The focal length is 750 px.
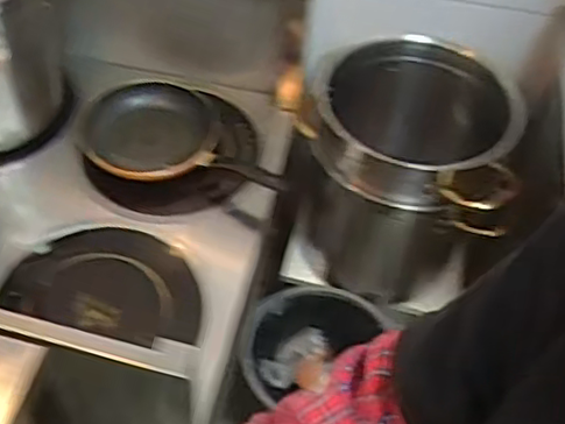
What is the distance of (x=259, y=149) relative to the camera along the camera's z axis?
1.37 m

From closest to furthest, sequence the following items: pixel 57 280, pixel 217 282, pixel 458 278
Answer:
pixel 57 280 → pixel 217 282 → pixel 458 278

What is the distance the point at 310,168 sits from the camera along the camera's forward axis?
137.5 cm

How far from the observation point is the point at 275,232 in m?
1.37

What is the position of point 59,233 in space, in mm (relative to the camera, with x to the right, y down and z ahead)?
(-369, 36, 1210)

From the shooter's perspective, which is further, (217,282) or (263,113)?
(263,113)

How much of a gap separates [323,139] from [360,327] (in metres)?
0.44

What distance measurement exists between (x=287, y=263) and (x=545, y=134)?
1.765 ft

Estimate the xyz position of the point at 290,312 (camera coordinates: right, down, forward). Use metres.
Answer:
(0.013, 0.184, 1.389)

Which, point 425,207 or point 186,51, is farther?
point 186,51

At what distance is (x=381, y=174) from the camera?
3.775 ft

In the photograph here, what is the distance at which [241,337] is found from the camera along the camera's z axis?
131.4cm

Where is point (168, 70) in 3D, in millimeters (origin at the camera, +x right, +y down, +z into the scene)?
(-230, -285, 1476)

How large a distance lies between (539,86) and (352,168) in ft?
1.30

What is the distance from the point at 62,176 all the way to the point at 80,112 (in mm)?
132

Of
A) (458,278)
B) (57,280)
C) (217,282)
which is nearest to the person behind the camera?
(57,280)

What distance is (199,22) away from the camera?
1.36 meters

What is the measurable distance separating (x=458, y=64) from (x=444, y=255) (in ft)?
1.09

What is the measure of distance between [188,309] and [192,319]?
2.0cm

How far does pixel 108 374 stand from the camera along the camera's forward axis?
31.87 inches

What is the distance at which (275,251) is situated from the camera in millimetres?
1407

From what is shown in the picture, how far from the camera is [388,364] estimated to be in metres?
0.40

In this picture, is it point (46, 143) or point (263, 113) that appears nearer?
point (46, 143)
